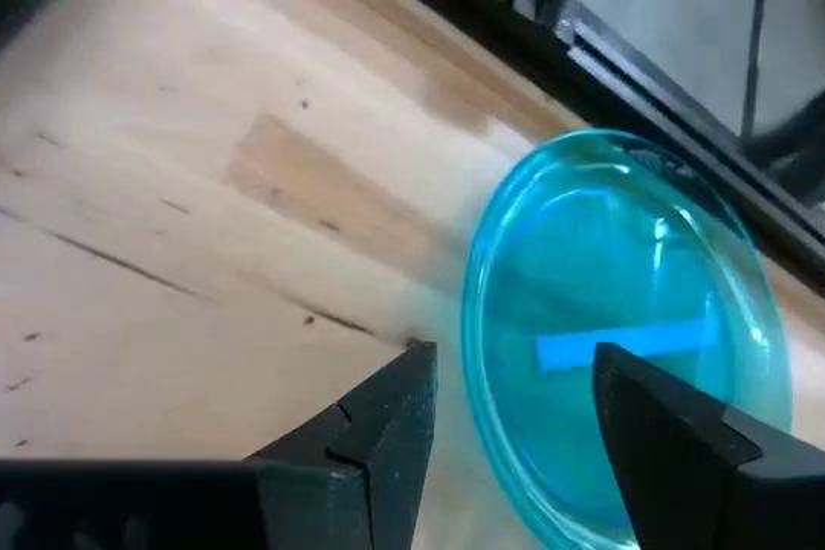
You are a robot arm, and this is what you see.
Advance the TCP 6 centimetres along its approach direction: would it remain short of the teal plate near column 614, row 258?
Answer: Yes
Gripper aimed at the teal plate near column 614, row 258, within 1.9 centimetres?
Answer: No
